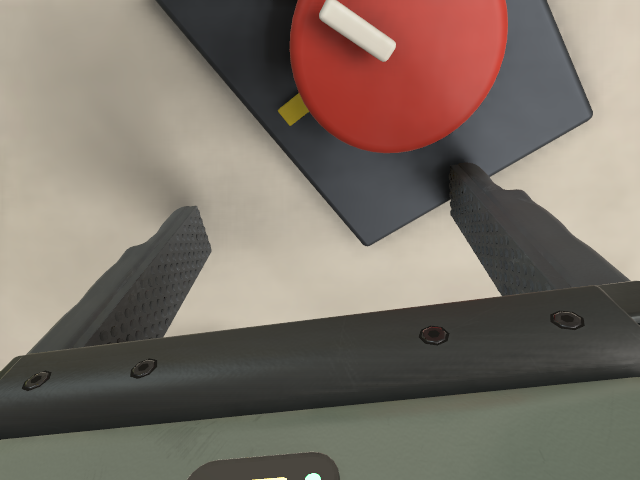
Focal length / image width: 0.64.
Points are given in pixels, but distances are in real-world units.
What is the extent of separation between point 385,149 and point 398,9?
4.1 centimetres

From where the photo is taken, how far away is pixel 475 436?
50 millimetres

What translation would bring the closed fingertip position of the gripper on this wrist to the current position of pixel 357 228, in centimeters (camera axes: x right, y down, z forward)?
(1.6, 0.8, 1.2)

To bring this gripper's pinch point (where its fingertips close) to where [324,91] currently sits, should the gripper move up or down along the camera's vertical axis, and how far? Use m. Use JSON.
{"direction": "up", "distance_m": 0.033}

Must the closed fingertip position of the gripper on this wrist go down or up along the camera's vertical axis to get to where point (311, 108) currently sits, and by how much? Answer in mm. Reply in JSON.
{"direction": "up", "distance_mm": 29}

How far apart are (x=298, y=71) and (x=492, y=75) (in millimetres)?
58

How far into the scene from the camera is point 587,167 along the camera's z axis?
187 mm

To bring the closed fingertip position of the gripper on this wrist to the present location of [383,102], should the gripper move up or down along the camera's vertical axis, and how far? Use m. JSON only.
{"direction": "up", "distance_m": 0.030}

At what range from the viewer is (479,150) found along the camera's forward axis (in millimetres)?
172

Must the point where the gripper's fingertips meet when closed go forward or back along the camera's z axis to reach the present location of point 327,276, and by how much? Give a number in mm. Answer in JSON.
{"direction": "forward", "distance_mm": 44}

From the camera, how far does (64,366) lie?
0.077 metres

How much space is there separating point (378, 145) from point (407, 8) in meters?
0.040

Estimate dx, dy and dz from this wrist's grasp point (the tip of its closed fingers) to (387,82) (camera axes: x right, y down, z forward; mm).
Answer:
(19, -35, -60)

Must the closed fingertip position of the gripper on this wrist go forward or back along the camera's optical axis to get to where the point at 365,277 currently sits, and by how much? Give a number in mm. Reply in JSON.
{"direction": "forward", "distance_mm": 44}

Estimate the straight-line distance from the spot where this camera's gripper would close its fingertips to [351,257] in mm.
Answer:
45

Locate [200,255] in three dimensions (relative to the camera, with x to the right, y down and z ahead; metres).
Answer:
(-0.052, 0.007, 0.180)

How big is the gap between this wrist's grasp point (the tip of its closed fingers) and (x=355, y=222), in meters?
0.019

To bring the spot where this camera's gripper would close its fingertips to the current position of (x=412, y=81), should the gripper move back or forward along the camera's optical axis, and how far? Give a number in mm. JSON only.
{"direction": "back", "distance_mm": 60}

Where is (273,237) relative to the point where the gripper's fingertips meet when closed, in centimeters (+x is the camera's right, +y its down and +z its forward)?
(-2.6, 1.2, 3.1)

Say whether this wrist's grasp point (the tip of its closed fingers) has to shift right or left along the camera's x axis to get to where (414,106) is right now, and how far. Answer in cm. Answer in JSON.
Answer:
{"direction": "right", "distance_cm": 2.8}
